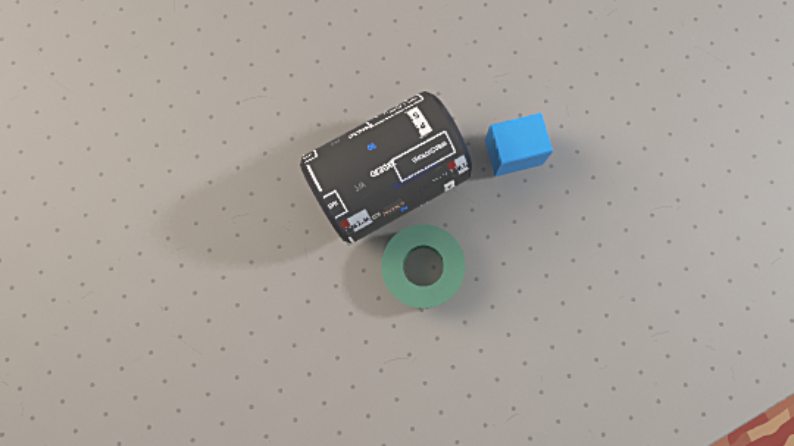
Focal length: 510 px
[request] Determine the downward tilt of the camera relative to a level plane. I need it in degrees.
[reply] 79
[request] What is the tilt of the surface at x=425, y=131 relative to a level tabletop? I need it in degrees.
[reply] 2
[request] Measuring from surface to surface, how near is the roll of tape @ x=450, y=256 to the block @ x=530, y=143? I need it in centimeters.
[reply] 6.3
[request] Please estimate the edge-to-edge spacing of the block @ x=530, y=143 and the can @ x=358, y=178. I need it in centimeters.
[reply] 2.2
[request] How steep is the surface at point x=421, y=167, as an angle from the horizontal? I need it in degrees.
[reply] 33
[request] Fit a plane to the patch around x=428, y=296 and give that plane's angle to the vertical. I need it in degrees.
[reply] 90
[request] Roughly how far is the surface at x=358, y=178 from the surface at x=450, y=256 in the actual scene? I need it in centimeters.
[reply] 9.7
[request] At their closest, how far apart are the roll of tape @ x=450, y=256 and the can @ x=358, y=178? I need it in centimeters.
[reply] 1.0
